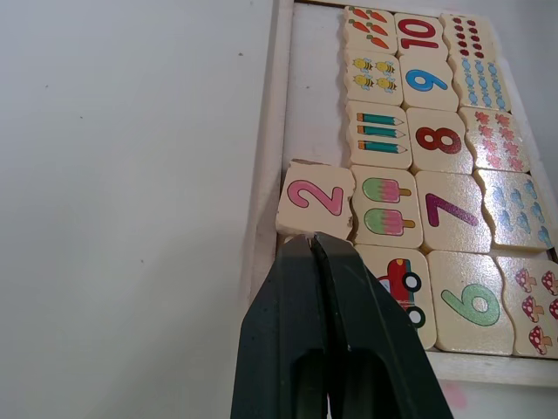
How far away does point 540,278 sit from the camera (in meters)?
0.127

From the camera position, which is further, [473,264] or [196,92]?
[196,92]

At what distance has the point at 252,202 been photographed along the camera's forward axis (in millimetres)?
134

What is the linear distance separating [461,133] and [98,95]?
0.165 m

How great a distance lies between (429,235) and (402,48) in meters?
0.106

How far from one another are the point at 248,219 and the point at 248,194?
1.1 cm

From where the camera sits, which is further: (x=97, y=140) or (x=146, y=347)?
(x=97, y=140)

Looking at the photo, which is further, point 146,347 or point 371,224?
point 371,224

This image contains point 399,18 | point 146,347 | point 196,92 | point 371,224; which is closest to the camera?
point 146,347

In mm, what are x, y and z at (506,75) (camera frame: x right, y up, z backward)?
(123, 72, -184)

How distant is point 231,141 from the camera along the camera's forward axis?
0.146m

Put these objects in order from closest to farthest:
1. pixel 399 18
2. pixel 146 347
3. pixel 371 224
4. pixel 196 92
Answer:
pixel 146 347 → pixel 371 224 → pixel 196 92 → pixel 399 18

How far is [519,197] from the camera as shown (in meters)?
0.143

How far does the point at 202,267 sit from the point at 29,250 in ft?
0.197

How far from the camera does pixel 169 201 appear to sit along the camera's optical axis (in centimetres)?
13.1

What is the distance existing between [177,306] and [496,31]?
9.14 inches

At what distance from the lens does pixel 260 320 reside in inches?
2.58

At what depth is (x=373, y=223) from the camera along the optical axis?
5.14 inches

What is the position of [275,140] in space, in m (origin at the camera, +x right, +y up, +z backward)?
(-0.001, 0.029, -0.148)

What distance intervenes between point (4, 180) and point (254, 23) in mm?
138

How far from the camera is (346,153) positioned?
0.480ft

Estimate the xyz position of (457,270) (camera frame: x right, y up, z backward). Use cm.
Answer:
(6.5, -2.3, -12.4)

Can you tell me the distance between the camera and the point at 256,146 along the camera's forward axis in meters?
0.146
